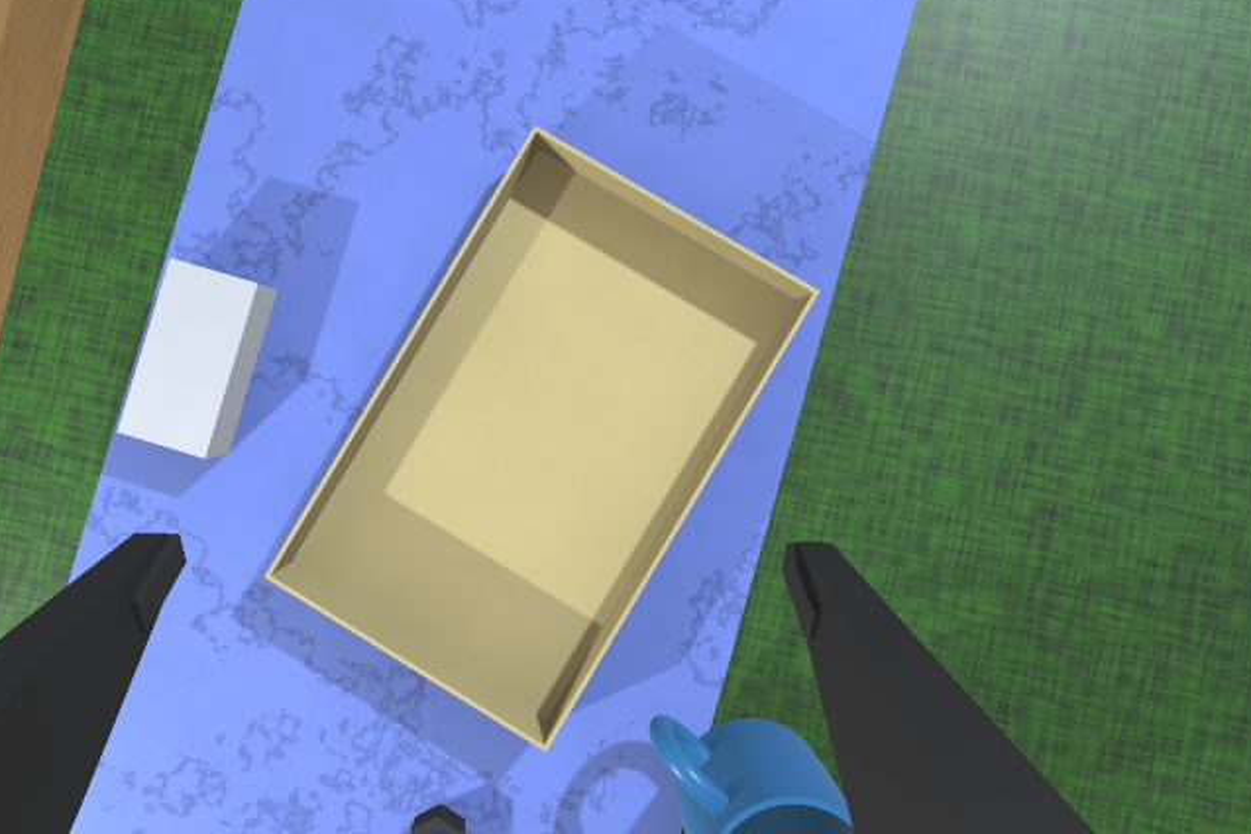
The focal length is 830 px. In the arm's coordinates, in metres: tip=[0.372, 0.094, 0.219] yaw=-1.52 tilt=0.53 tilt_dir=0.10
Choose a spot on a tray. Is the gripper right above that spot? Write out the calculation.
Tray: pixel (541, 436)
Going straight down, the gripper lands at: (541, 439)
Error right in the picture ≈ 0.000 m
Error up in the picture ≈ 0.001 m
Picture right, in the arm's axes = (cos(yaw), sin(yaw)) = (cos(-1.52), sin(-1.52)) = (0.051, -0.999)
Picture up, in the arm's axes = (-sin(yaw), cos(yaw)) = (0.999, 0.051)
Move = error right × picture right + error up × picture up = 0.000 × (0.051, -0.999) + 0.001 × (0.999, 0.051) = (0.001, 0.000) m
New position = tip + move = (0.372, 0.094) + (0.001, 0.000) = (0.373, 0.094) m
Length of the move = √(0.001² + 0.000²) = 0.001 m
Lined up (within 0.02 m)? 0.001 < 0.02, so yes
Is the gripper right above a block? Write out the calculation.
Block: pixel (197, 360)
Going straight down, the gripper lands at: (541, 439)
Error right in the picture ≈ -0.167 m
Error up in the picture ≈ 0.038 m
Picture right, in the arm's axes = (cos(yaw), sin(yaw)) = (cos(-1.52), sin(-1.52)) = (0.051, -0.999)
Picture up, in the arm's axes = (-sin(yaw), cos(yaw)) = (0.999, 0.051)
Move = error right × picture right + error up × picture up = -0.167 × (0.051, -0.999) + 0.038 × (0.999, 0.051) = (0.029, 0.169) m
New position = tip + move = (0.372, 0.094) + (0.029, 0.169) = (0.401, 0.263) m
Length of the move = √(0.029² + 0.169²) = 0.171 m
Lined up (within 0.02 m)? 0.171 ≥ 0.02, so no
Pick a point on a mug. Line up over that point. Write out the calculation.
Mug: pixel (749, 780)
Going straight down, the gripper lands at: (541, 439)
Error right in the picture ≈ 0.093 m
Error up in the picture ≈ -0.141 m
Picture right, in the arm's axes = (cos(yaw), sin(yaw)) = (cos(-1.52), sin(-1.52)) = (0.051, -0.999)
Picture up, in the arm's axes = (-sin(yaw), cos(yaw)) = (0.999, 0.051)
Move = error right × picture right + error up × picture up = 0.093 × (0.051, -0.999) + (-0.141) × (0.999, 0.051) = (-0.136, -0.100) m
New position = tip + move = (0.372, 0.094) + (-0.136, -0.100) = (0.236, -0.006) m
Length of the move = √((-0.136)² + (-0.100)²) = 0.169 m
Lined up to begin with (within 0.02 m)? 0.169 ≥ 0.02, so no
